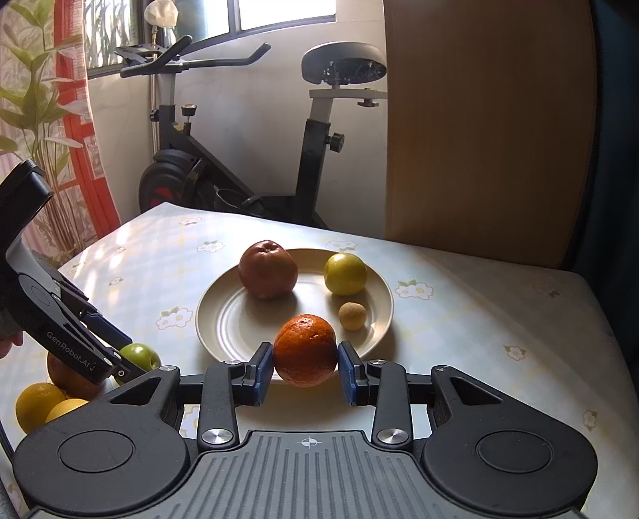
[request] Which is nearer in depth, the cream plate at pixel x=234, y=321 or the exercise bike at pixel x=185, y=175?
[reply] That would be the cream plate.
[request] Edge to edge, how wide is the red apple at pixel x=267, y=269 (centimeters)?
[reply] About 5.8 cm across.
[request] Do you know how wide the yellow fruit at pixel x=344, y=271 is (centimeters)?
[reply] Somewhere near 4.5 cm.
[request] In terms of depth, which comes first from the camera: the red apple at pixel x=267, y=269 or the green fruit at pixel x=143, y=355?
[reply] Should be the green fruit.
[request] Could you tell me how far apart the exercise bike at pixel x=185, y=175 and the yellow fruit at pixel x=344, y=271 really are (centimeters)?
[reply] Roughly 87.1 cm.
